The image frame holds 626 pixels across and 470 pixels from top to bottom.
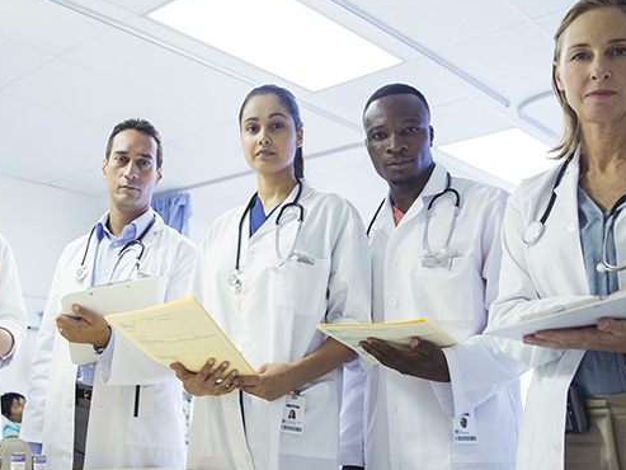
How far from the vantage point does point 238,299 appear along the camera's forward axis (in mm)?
2088

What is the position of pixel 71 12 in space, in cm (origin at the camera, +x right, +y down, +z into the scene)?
(-130, -120, 376)

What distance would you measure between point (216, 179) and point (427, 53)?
3.20 m

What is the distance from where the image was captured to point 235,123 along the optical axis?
5552 millimetres

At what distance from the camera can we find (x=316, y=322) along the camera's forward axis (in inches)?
78.9

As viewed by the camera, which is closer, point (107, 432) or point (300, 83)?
point (107, 432)

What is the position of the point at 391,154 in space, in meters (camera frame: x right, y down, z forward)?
(0.25, -0.26, 2.36)

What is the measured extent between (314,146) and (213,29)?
2.16 m

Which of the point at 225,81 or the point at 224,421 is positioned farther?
the point at 225,81

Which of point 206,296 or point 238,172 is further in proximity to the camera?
point 238,172

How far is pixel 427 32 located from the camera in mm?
4171

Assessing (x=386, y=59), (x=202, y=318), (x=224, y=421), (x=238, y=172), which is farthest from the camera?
(x=238, y=172)

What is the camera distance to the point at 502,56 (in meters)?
4.49

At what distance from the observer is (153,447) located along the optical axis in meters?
2.32

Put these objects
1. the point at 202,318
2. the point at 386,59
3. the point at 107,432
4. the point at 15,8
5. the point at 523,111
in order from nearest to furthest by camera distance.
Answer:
the point at 202,318 < the point at 107,432 < the point at 15,8 < the point at 386,59 < the point at 523,111

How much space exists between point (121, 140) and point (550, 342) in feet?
5.99

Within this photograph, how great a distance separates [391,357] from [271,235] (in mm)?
540

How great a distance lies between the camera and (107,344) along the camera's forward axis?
223cm

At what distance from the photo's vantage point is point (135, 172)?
8.81ft

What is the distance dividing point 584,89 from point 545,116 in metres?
4.01

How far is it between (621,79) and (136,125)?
1746 millimetres

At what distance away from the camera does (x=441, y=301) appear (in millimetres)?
2095

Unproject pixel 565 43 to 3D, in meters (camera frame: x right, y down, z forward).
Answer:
(0.57, -0.43, 1.73)
